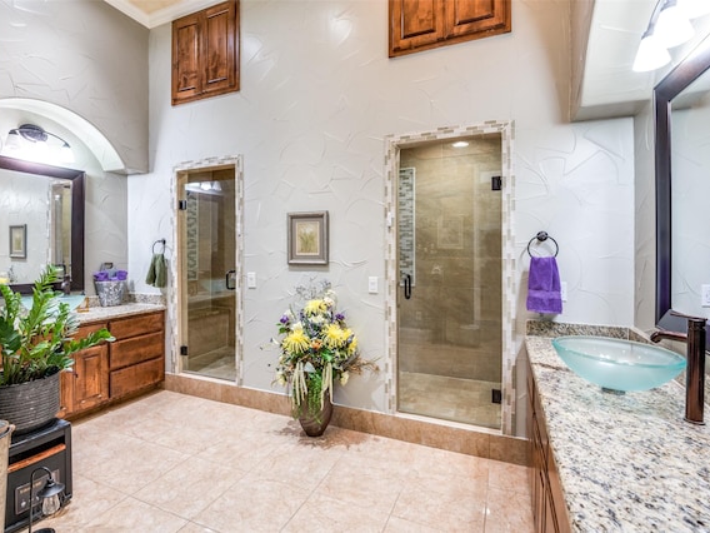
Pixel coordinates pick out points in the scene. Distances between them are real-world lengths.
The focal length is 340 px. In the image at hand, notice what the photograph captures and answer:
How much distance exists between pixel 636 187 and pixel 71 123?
4.59 m

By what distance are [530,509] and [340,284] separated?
6.13 feet

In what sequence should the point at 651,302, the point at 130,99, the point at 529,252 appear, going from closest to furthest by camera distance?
the point at 651,302 → the point at 529,252 → the point at 130,99

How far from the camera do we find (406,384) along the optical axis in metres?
3.43

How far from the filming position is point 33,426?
71.7 inches

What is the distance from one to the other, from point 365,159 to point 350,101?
501 mm

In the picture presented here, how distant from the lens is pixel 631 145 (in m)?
2.12

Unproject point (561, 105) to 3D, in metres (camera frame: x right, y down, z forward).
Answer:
(1.34, -1.05, 2.26)

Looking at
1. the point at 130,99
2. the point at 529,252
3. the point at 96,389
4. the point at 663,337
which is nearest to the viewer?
the point at 663,337

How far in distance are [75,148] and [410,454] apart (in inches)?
162

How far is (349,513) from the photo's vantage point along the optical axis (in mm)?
1893

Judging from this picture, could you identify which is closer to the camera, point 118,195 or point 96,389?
point 96,389

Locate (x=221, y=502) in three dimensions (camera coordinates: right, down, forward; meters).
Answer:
(-0.77, 1.36, 1.96)

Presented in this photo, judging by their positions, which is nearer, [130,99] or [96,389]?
[96,389]

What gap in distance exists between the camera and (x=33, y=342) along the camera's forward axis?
2.15 metres

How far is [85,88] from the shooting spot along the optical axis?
123 inches

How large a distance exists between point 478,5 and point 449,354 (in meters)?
3.12

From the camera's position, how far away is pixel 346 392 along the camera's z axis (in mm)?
2815

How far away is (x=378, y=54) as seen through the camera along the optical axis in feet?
8.84

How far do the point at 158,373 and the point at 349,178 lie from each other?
279 centimetres

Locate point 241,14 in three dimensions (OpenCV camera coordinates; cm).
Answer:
(-106, -235, 318)

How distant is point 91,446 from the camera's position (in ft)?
8.25

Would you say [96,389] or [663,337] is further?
[96,389]
